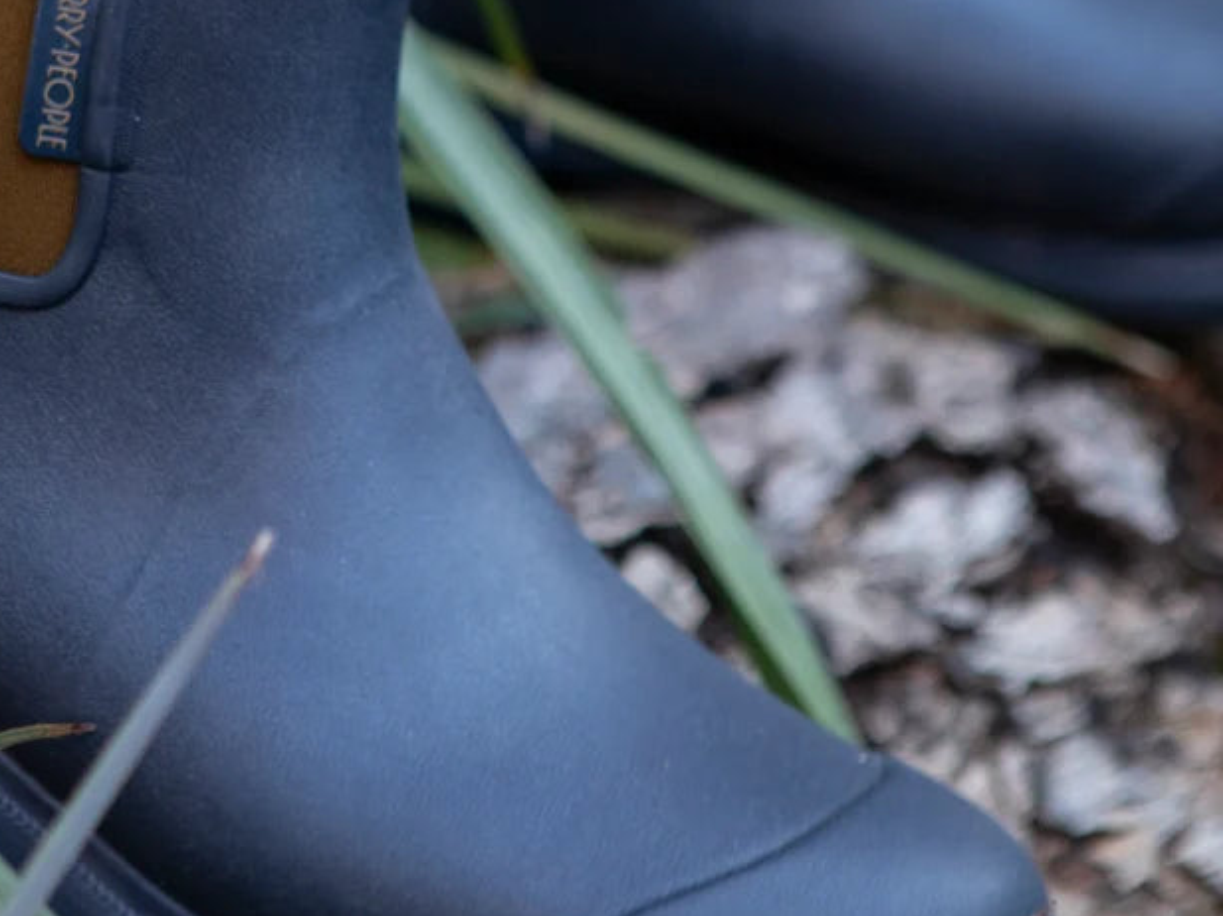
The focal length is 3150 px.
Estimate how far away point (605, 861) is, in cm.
52.5
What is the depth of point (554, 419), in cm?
70.5
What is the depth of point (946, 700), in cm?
64.2
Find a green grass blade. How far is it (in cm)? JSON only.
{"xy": [803, 215], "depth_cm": 75.4}
